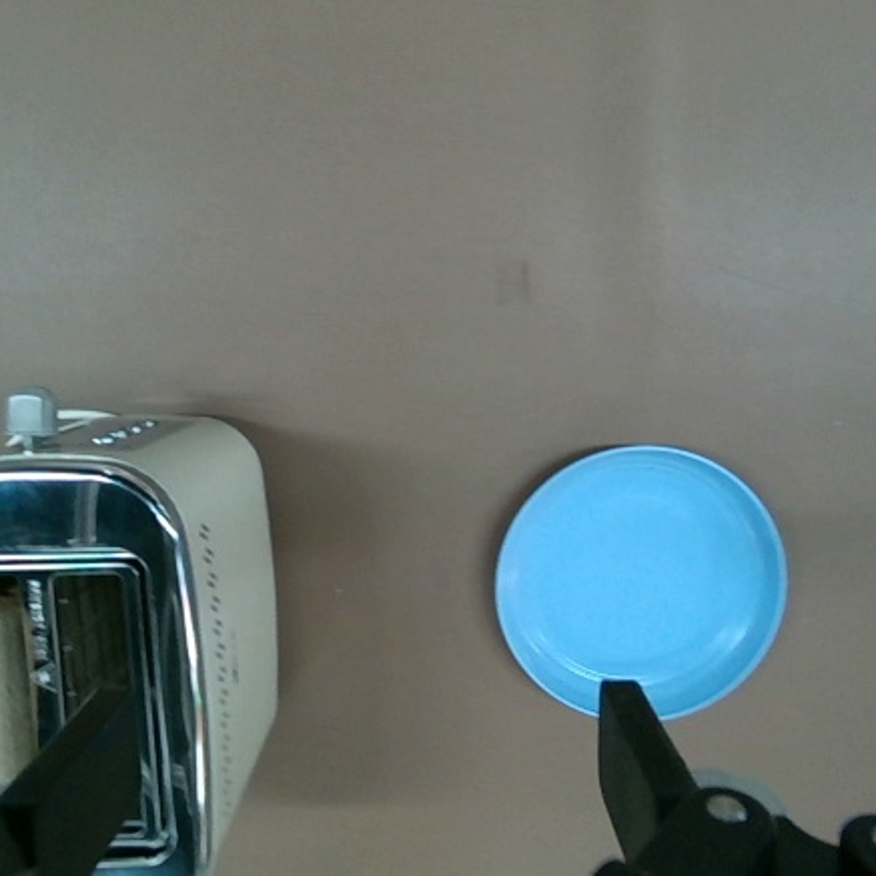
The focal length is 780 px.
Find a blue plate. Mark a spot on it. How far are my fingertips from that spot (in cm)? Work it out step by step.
Where the fingertips would meet: pixel (375, 697), depth ~ 16.4 cm
Blue plate: pixel (642, 566), depth ~ 55.0 cm
Forward = object depth - fingertip depth = 55.0 - 16.4 = 38.6 cm
Right of the fingertips ~ 16.5 cm
Down from the fingertips ~ 5.3 cm
Distance = sqrt(forward**2 + right**2 + down**2) = sqrt(38.6**2 + 16.5**2 + 5.3**2) = 42.3 cm
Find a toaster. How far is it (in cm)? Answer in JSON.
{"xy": [125, 526], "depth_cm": 37.1}
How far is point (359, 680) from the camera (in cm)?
57.2
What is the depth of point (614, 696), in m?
0.141
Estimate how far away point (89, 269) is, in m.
0.538
